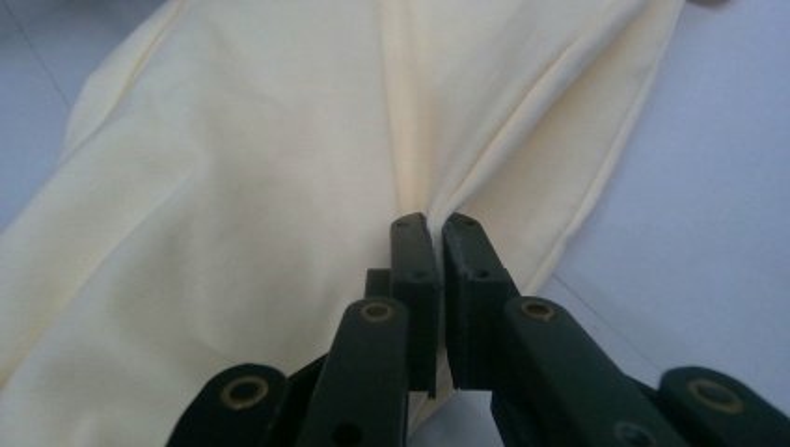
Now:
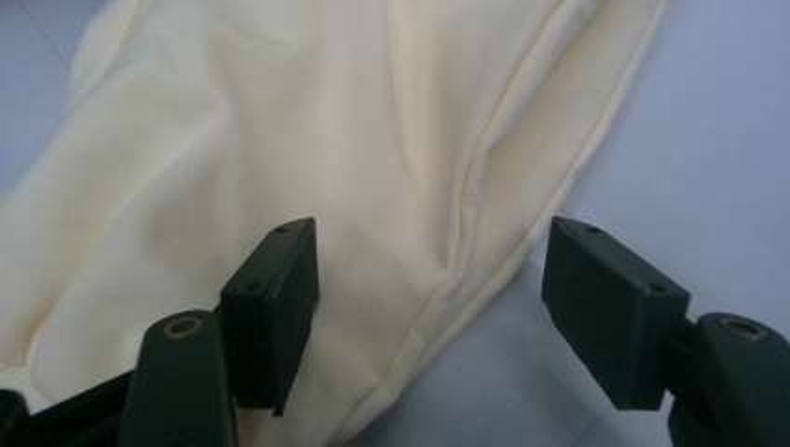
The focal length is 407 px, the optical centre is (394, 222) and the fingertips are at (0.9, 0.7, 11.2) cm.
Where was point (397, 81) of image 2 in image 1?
[390, 138]
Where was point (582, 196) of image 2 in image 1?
[572, 263]
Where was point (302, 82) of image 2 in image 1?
[296, 135]
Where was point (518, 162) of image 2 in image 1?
[509, 228]
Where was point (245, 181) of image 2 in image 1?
[217, 237]
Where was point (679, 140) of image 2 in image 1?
[670, 206]
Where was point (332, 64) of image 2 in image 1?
[327, 118]
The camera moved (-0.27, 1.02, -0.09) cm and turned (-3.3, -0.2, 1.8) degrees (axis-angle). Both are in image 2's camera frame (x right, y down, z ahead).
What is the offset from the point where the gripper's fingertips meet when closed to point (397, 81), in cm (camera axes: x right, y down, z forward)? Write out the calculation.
In image 1: (390, 138)
Lens distortion: small
Corrected for the turn = (390, 138) rotated by (3.3, 0.2, -1.8) degrees = (388, 113)
Disparity in y = 113 - 81 = 32 px
Pixels from centre = 113 - 222 = -109 px
Depth = (focal length · move down - pixels from centre · move ahead) / disparity = (407 · 1.02 - (-109) · (-0.09)) / 32 = (415.14 - 9.81) / 32 = 405.33 / 32 = 12.7 cm
Right of the camera = (x - centre x) · depth / focal length = (397 - 394) · 12.7 / 407 = 0.1 cm
Down from the camera = (y - centre y) · depth / focal length = (81 - 222) · 12.7 / 407 = -4.4 cm
Offset = (right, down, depth) - fingertips = (0.1, -4.4, 12.7) - (0.9, 0.7, 11.2) = (-0.8, -5.1, 1.5) cm
Between the fingers? no
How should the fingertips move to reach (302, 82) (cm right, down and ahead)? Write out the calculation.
In image 1: (296, 135)
Lens distortion: small
Corrected for the turn = (296, 135) rotated by (3.3, 0.2, -1.8) degrees = (293, 113)
Disparity in y = 113 - 82 = 31 px
Pixels from centre = 113 - 222 = -109 px
Depth = (focal length · move down - pixels from centre · move ahead) / disparity = (407 · 1.02 - (-109) · (-0.09)) / 31 = (415.14 - 9.81) / 31 = 405.33 / 31 = 13.1 cm
Right of the camera = (x - centre x) · depth / focal length = (302 - 394) · 13.1 / 407 = -3.0 cm
Down from the camera = (y - centre y) · depth / focal length = (82 - 222) · 13.1 / 407 = -4.5 cm
Offset = (right, down, depth) - fingertips = (-3.0, -4.5, 13.1) - (0.9, 0.7, 11.2) = (-3.9, -5.2, 1.9) cm
Between the fingers? no
